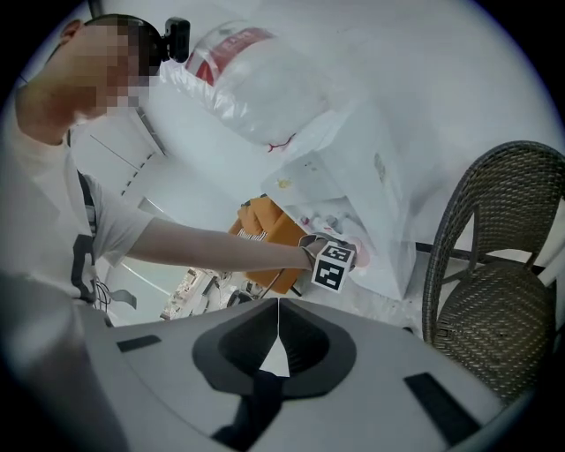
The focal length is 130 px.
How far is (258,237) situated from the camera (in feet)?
4.741

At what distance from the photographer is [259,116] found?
8.81 inches

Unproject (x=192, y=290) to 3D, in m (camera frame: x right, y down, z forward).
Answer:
(-2.141, 1.422, 2.731)

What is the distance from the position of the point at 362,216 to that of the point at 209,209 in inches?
122.10

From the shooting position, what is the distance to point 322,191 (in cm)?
24.3

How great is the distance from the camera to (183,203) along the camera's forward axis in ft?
8.255

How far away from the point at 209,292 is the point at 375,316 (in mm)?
3082

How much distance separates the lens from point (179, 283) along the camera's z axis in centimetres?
272.0

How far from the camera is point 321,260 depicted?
0.838 feet

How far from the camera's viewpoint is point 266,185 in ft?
1.214

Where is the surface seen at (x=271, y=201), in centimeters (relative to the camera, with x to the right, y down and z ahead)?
(-7.0, -21.3, 91.7)

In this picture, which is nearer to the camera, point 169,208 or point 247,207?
point 247,207

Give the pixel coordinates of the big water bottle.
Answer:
(256, 79)

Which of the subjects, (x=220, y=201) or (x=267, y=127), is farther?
(x=220, y=201)

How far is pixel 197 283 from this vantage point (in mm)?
2800

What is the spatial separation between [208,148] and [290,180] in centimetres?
139.2

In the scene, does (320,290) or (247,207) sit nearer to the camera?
(320,290)

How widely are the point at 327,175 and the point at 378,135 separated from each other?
0.659 feet
